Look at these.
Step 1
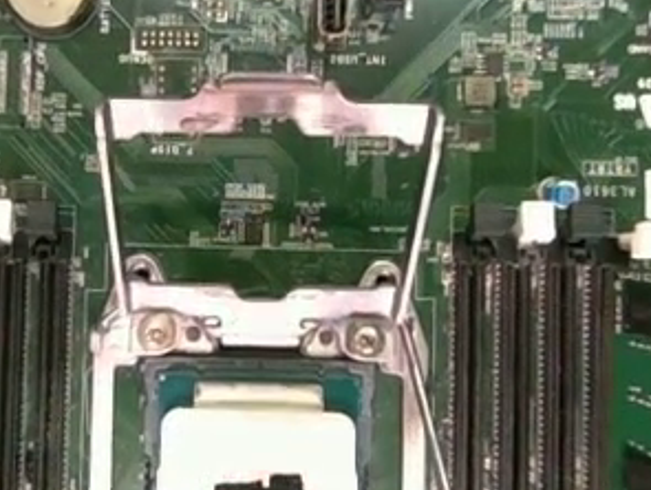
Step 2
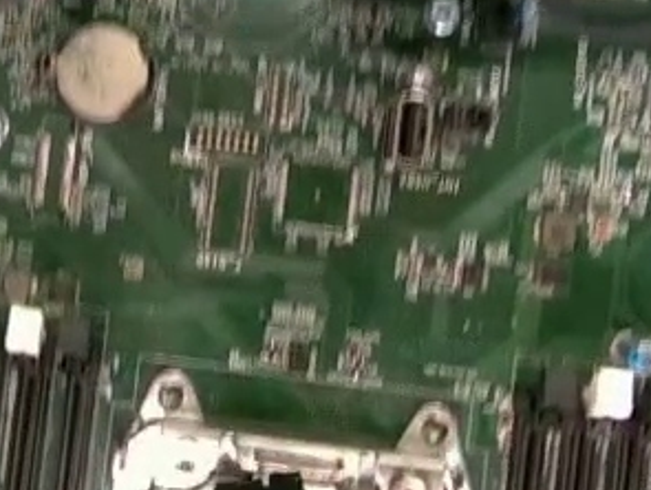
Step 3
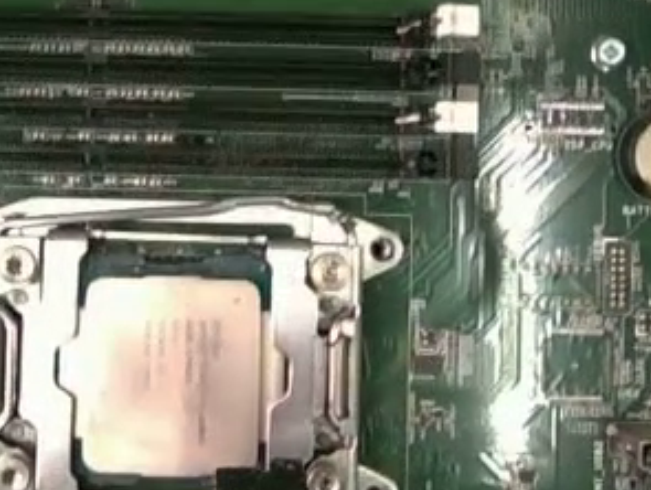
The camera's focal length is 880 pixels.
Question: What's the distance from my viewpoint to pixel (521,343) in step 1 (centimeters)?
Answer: 20.5 cm from the camera.

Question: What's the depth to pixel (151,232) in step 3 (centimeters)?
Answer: Pixel (151,232) in step 3 sits about 19.3 cm away.

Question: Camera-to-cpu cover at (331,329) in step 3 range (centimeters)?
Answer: Looks like 19.8 cm.

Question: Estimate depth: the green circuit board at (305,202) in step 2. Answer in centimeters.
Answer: Roughly 18.9 cm from the viewpoint.

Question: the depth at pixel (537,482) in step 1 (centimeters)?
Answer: The camera is 20.7 cm from pixel (537,482) in step 1.

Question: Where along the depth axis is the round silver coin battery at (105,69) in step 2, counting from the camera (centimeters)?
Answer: The depth is 17.8 cm.

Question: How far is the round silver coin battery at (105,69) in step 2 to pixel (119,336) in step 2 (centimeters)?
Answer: It's about 5.7 cm.

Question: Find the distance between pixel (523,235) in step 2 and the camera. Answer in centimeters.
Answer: Somewhere near 19.3 cm.

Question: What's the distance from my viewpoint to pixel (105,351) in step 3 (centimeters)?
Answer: The camera is 18.9 cm from pixel (105,351) in step 3.

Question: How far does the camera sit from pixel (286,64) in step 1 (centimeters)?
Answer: Estimated at 19.7 cm.

